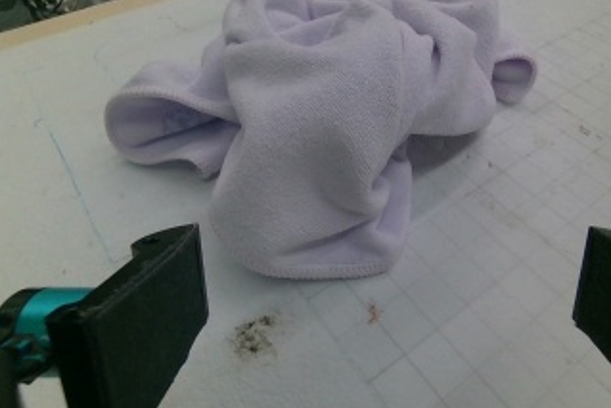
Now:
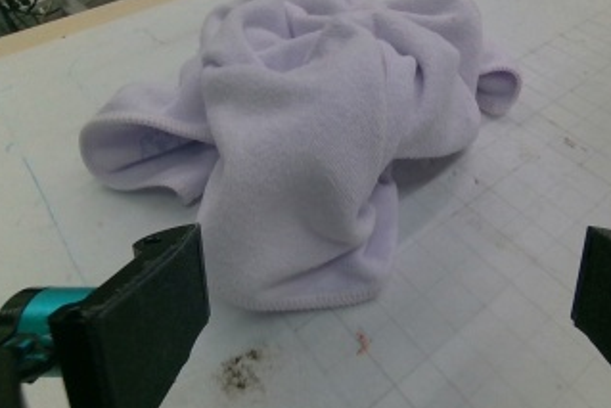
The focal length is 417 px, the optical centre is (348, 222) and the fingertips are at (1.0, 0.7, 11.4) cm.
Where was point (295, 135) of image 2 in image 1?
[315, 101]
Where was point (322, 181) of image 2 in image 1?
[339, 146]
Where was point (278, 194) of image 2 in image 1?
[296, 159]
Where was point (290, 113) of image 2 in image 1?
[309, 81]
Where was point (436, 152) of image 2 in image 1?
[451, 130]
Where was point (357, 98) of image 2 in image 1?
[375, 67]
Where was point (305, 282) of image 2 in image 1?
[319, 252]
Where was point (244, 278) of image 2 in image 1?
[260, 242]
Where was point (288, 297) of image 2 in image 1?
[301, 266]
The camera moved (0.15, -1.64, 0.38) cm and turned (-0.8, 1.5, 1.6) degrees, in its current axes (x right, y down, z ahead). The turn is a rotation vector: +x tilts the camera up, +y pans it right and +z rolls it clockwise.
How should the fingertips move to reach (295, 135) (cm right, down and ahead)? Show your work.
Same point in image 1: (315, 101)
Lens distortion: small
Without the rotation = (315, 101) rotated by (0.8, -1.5, -1.6) degrees = (300, 95)
Shift in y = 95 - 135 = -40 px
Pixels from centre = 95 - 222 = -127 px
Depth = (focal length × move down - pixels from centre × move ahead) / shift = (417 × (-1.64) - (-127) × 0.38) / (-40) = (-683.88 - (-48.26)) / (-40) = -635.62 / (-40) = 15.9 cm
Right of the camera = (x - centre x) × depth / focal length = (295 - 348) × 15.9 / 417 = -2.0 cm
Down from the camera = (y - centre y) × depth / focal length = (135 - 222) × 15.9 / 417 = -3.3 cm
From the fingertips = (right, down, depth) - fingertips = (-2.0, -3.3, 15.9) - (1.0, 0.7, 11.4) = (-3.0, -4.0, 4.5) cm
Between the fingers? no
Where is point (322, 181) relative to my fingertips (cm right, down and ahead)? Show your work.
Same point in image 1: (339, 146)
Lens distortion: small
Without the rotation = (339, 146) rotated by (0.8, -1.5, -1.6) degrees = (326, 140)
Shift in y = 140 - 181 = -41 px
Pixels from centre = 140 - 222 = -82 px
Depth = (focal length × move down - pixels from centre × move ahead) / shift = (417 × (-1.64) - (-82) × 0.38) / (-41) = (-683.88 - (-31.16)) / (-41) = -652.72 / (-41) = 15.9 cm
Right of the camera = (x - centre x) × depth / focal length = (322 - 348) × 15.9 / 417 = -1.0 cm
Down from the camera = (y - centre y) × depth / focal length = (181 - 222) × 15.9 / 417 = -1.6 cm
From the fingertips = (right, down, depth) - fingertips = (-1.0, -1.6, 15.9) - (1.0, 0.7, 11.4) = (-2.0, -2.3, 4.5) cm
Between the fingers? no
